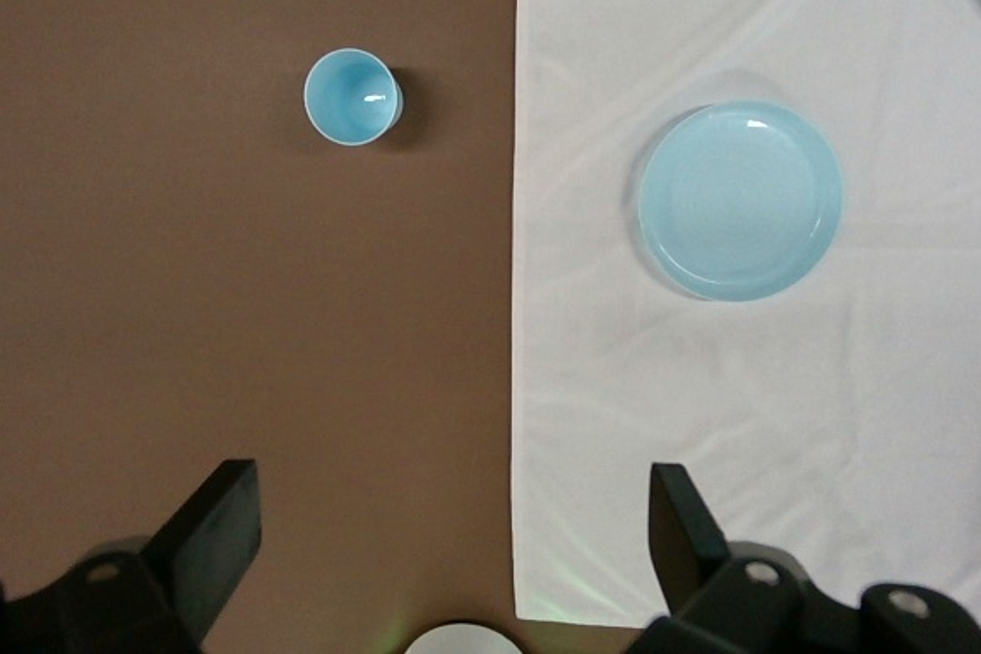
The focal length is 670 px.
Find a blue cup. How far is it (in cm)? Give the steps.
Pixel: (350, 89)
Edges: (318, 130), (385, 63)
Apparent span = √((385 - 318)² + (130 - 63)²) = 95 px
Real span ≈ 8.2 cm
Distance = focal length · real span / apparent span = 670 · 8.2 / 95 = 57.8 cm
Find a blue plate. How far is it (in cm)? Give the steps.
Pixel: (742, 182)
Edges: (641, 201), (841, 201)
Apparent span = 841 - 641 = 200 px
Real span ≈ 18.4 cm
Distance = focal length · real span / apparent span = 670 · 18.4 / 200 = 61.6 cm
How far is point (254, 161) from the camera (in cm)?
63.1
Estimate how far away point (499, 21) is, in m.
0.600
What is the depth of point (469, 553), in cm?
69.1
